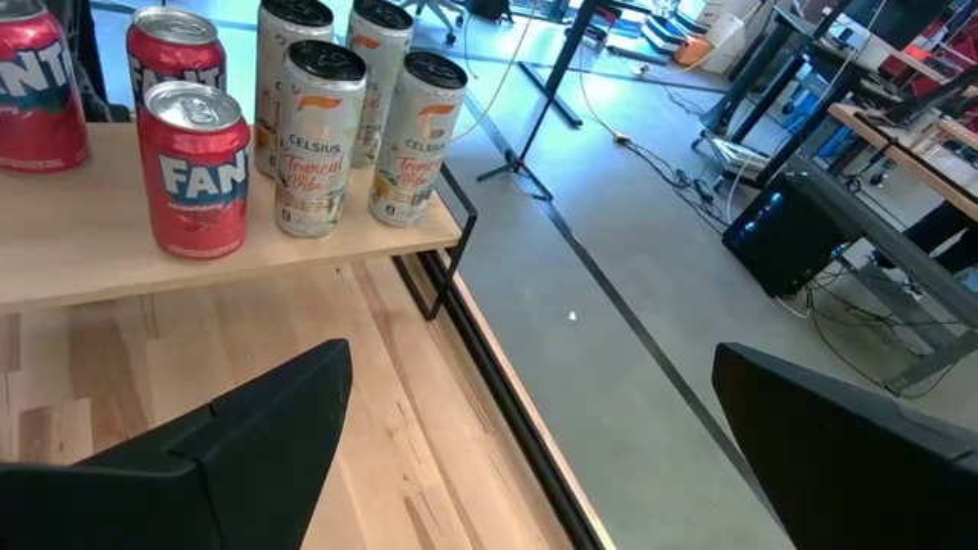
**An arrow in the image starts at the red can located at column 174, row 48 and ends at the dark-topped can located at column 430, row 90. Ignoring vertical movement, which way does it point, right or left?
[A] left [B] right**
[B] right

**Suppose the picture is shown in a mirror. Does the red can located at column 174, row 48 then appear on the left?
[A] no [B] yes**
[A] no

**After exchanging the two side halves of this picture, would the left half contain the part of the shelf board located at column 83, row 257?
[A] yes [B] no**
[B] no

